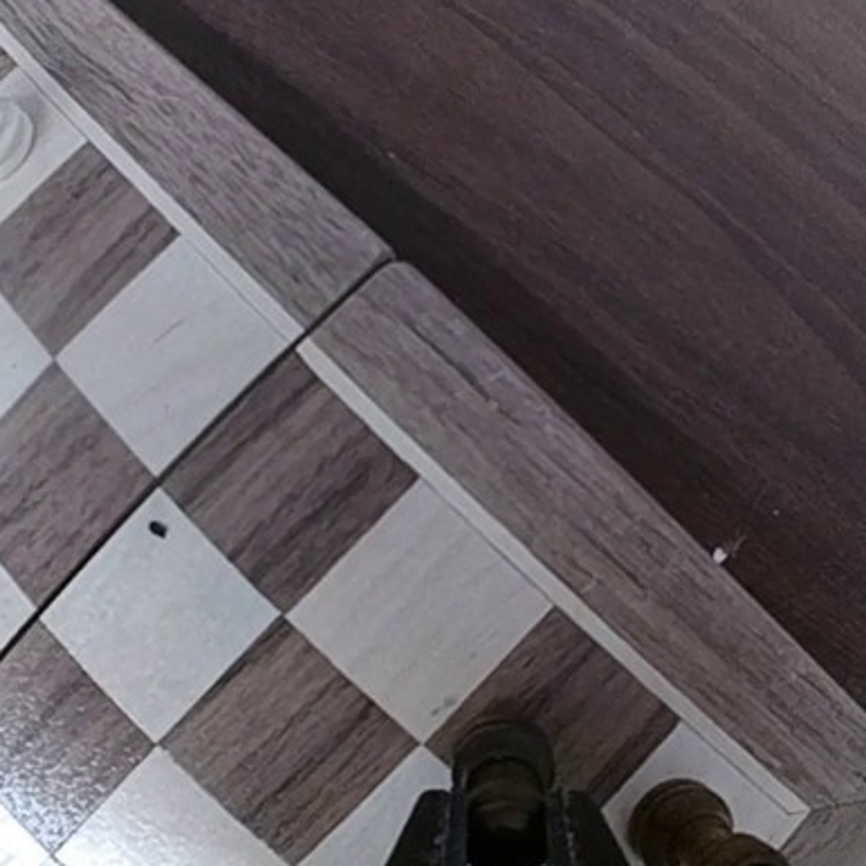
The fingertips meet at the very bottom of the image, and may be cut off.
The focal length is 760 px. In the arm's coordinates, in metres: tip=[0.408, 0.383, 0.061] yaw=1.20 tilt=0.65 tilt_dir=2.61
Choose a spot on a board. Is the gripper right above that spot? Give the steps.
Board: pixel (171, 526)
Spot straight below the gripper: (505, 827)
Gap right in the image ≈ -0.051 m
Gap up in the image ≈ 0.042 m
Image right, in the arm's axes = (cos(yaw), sin(yaw)) = (cos(1.20), sin(1.20)) = (0.362, 0.932)
Image up, in the arm's axes = (-sin(yaw), cos(yaw)) = (-0.932, 0.362)
Move = gap right × image right + gap up × image up = -0.051 × (0.362, 0.932) + 0.042 × (-0.932, 0.362) = (-0.058, -0.032) m
Target = tip + move = (0.408, 0.383) + (-0.058, -0.032) = (0.350, 0.351) m
Length of the move = √((-0.058)² + (-0.032)²) = 0.066 m
Lined up (within 0.02 m)? 0.066 ≥ 0.02, so no
